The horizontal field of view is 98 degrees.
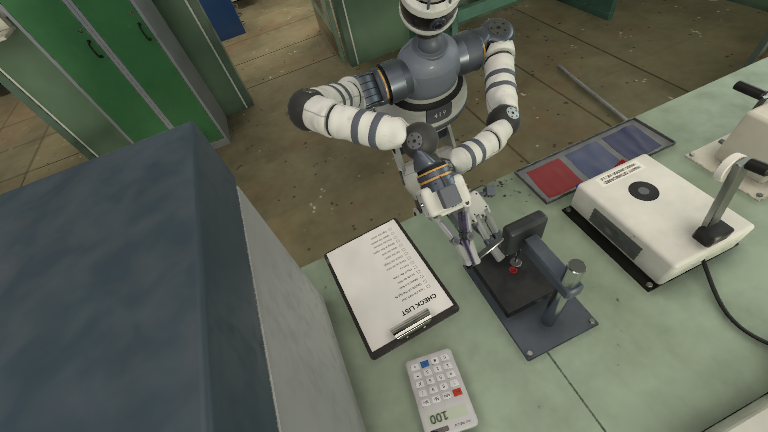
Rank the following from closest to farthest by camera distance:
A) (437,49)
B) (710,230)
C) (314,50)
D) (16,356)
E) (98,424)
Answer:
(98,424), (16,356), (710,230), (437,49), (314,50)

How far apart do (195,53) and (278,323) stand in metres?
2.931

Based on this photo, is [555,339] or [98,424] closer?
[98,424]

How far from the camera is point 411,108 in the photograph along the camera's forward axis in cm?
104.5

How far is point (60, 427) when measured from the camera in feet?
0.736

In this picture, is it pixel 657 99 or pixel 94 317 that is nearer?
pixel 94 317

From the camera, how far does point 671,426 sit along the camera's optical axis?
0.576 metres

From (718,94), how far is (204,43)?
9.944 ft

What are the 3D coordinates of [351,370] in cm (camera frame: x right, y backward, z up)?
(-7.0, -72.5, -33.3)

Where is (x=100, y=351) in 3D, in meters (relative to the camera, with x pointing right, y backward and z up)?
(-0.214, -0.254, -0.102)

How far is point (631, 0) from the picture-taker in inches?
118.86

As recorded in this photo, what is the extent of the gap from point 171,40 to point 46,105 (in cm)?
109.7

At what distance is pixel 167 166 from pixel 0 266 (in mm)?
177

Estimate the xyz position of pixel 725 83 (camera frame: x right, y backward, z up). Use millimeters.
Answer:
(1068, -1053, 414)

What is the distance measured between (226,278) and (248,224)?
0.167m

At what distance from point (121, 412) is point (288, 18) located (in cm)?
489.8

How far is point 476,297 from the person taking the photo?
2.542 ft

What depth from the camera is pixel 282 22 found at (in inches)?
164.96

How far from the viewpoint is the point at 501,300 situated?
73.0 cm

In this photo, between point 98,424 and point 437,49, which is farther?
point 437,49

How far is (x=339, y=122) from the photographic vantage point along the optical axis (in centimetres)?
64.0

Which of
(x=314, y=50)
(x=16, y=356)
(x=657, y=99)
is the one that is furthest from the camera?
(x=314, y=50)

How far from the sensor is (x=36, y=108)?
246.9cm
